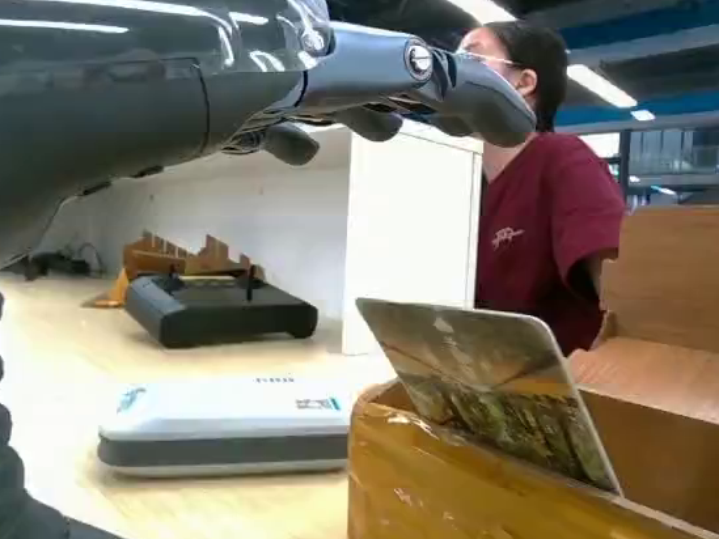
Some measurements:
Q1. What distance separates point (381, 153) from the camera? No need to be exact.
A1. 572 millimetres

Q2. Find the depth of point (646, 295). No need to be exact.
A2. 228 millimetres

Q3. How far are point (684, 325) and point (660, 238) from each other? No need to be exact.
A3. 36 millimetres

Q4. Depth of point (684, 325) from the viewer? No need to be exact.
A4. 217 millimetres

